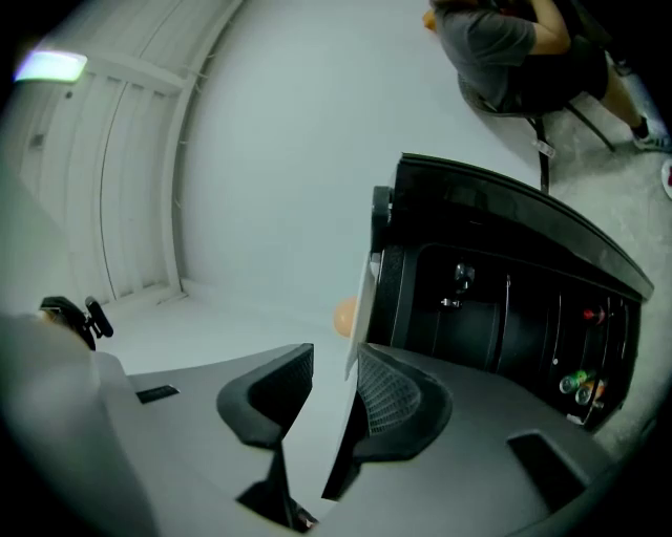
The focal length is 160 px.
Input: Is the white plate @ (360, 303) more in the foreground than the peach-coloured food ball @ (344, 318)?
[A] No [B] Yes
Output: [B] Yes
Input: I want to know how far the spot at (323, 254) is from the camera.
[A] 1336 mm [B] 452 mm [C] 777 mm
Output: [C] 777 mm
Input: I need to know which of the spot at (350, 277) and the spot at (401, 358) is farther from the camera.
[A] the spot at (350, 277) [B] the spot at (401, 358)
Output: [A] the spot at (350, 277)
Input: farther from camera: the spot at (362, 197) or the spot at (477, 340)?
[A] the spot at (477, 340) [B] the spot at (362, 197)
Output: [B] the spot at (362, 197)
Input: Calculate the distance from the spot at (350, 277) to the white plate @ (360, 303).
[A] 352 mm [B] 104 mm [C] 648 mm [D] 191 mm
Output: [C] 648 mm
Input: Checking: how far is the spot at (477, 340) from the peach-coloured food ball @ (344, 318)?
[A] 2430 mm [B] 449 mm [C] 788 mm [D] 1384 mm
Output: [B] 449 mm
